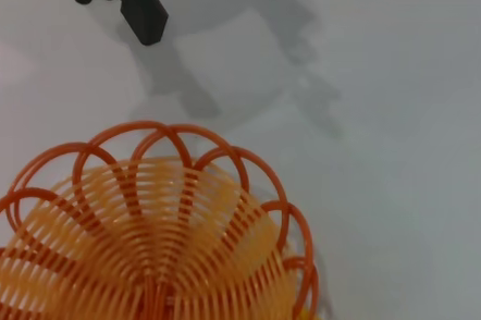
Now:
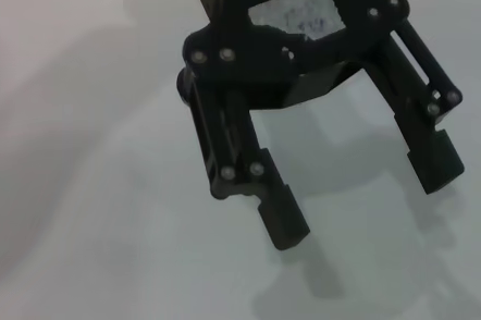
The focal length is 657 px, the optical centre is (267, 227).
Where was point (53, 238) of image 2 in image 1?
out of view
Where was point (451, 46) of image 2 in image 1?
out of view
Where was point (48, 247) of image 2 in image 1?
out of view
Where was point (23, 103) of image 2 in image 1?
out of view
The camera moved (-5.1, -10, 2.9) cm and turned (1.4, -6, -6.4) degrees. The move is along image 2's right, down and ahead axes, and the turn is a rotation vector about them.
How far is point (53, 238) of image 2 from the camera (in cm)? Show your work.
Match in image 1: out of view, so can't triangulate
Depth ≈ 33.2 cm
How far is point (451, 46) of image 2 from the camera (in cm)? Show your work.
Match in image 1: out of view, so can't triangulate
Depth ≈ 40.7 cm
